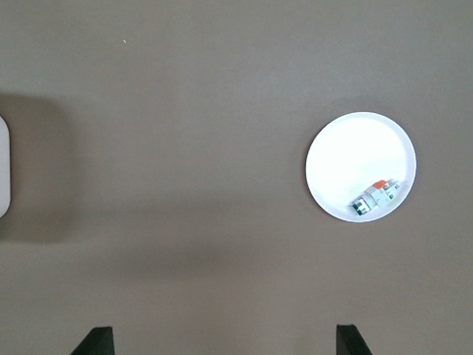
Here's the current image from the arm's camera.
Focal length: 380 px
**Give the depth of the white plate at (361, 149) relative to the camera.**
63.8 cm

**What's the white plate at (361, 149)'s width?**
18.4 cm

